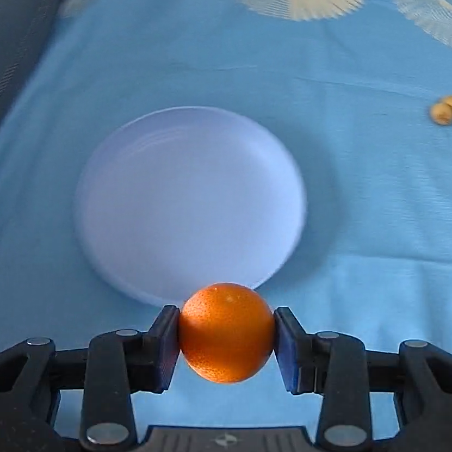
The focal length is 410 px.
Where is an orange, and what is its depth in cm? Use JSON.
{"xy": [227, 324], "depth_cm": 12.5}
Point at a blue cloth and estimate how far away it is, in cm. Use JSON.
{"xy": [408, 248], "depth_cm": 34.9}
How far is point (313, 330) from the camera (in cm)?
31.6
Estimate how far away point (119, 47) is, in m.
0.437
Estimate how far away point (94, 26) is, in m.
0.446
